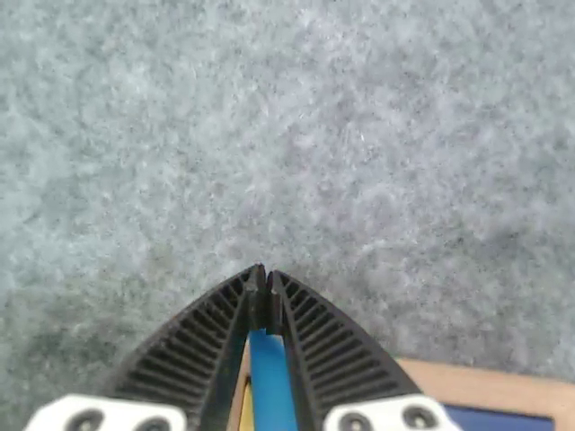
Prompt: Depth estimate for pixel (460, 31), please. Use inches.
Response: 6.1 inches

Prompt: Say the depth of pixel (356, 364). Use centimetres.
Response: 8.5 centimetres

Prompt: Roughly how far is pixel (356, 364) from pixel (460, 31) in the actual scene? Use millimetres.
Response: 132 millimetres

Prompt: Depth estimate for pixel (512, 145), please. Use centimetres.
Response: 15.1 centimetres

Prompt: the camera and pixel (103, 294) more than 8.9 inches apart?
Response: no

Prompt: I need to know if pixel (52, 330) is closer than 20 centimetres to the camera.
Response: yes

